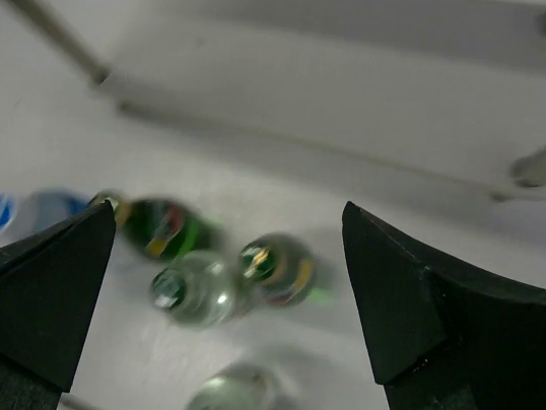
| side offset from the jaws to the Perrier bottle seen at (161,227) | 7 centimetres to the left |
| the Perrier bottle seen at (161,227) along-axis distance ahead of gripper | 11 centimetres |
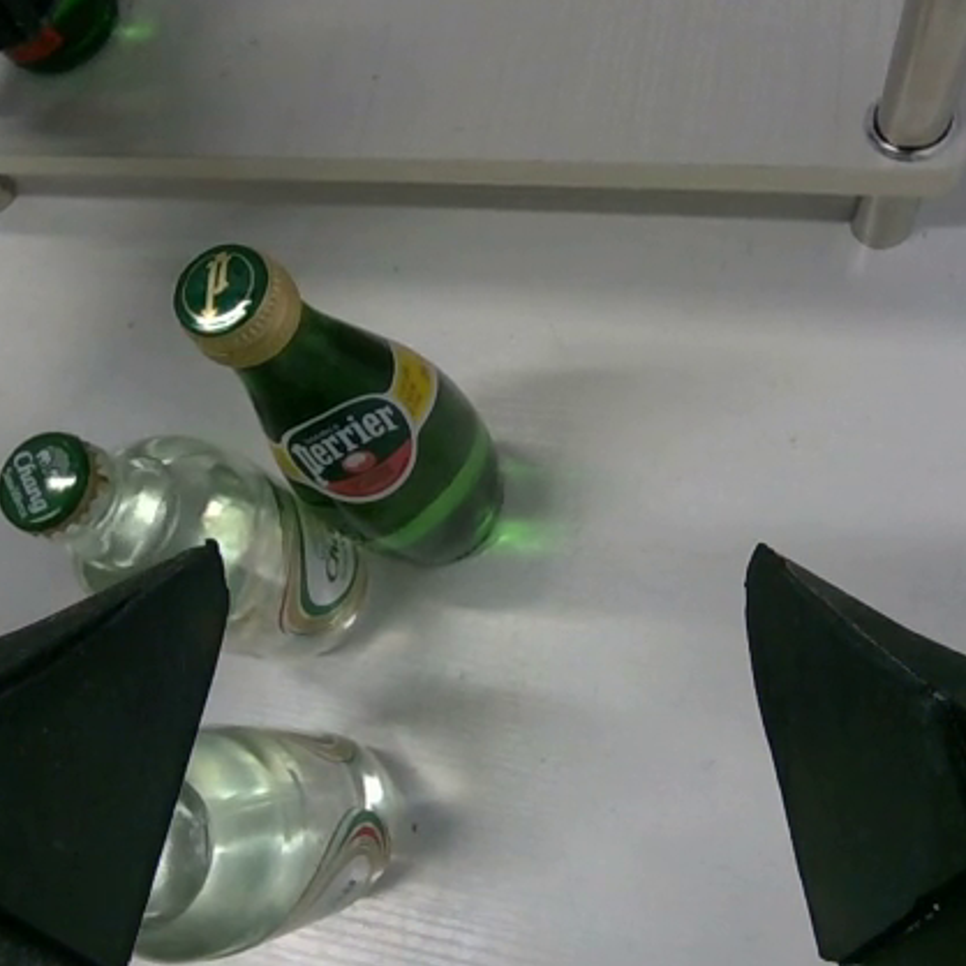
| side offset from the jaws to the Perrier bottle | 4 centimetres to the left |
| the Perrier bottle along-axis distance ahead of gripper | 10 centimetres |
